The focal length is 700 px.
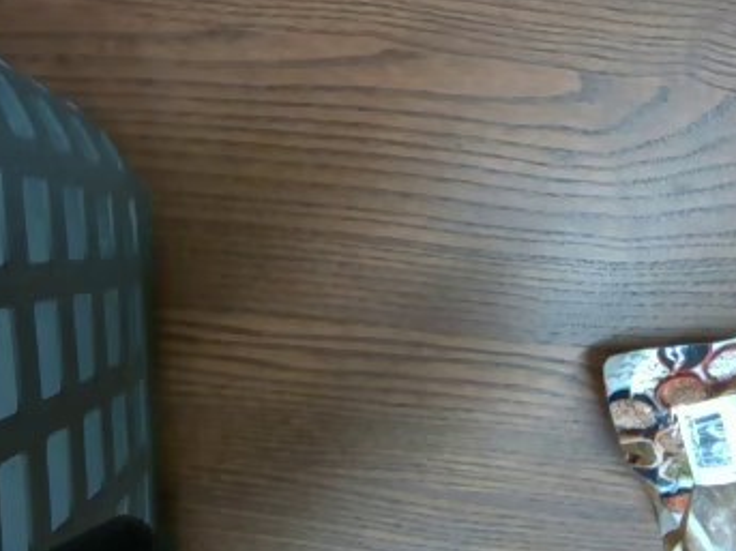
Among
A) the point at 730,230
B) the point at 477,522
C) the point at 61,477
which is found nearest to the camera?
the point at 61,477

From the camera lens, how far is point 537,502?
31.3 centimetres

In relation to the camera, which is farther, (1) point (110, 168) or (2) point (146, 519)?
(2) point (146, 519)

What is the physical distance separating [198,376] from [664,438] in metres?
0.21

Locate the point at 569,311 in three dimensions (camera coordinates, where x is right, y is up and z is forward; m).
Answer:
(0.092, -0.016, 0.307)

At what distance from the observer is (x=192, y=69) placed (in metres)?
0.33

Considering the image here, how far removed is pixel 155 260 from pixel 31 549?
6.00 inches

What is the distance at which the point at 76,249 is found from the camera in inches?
9.56

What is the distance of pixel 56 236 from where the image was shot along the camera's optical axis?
0.755 ft

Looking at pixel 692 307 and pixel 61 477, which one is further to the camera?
pixel 692 307

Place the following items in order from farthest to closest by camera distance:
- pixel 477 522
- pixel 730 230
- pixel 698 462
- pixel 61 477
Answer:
pixel 477 522 > pixel 730 230 > pixel 698 462 > pixel 61 477

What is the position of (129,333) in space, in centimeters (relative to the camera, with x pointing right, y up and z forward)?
(-9.0, -2.3, 29.0)

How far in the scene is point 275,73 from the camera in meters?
0.32

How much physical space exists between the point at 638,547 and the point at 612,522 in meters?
0.02

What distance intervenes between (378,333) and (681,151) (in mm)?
160

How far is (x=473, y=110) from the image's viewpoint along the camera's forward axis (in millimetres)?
310

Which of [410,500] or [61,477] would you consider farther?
[410,500]

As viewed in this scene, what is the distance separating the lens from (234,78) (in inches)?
12.74

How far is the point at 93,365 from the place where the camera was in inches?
9.86

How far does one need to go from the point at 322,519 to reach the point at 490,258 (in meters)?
0.14

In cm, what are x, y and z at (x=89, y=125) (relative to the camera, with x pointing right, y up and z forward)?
(-9.9, 5.4, 27.9)

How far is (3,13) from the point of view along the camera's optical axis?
13.23 inches
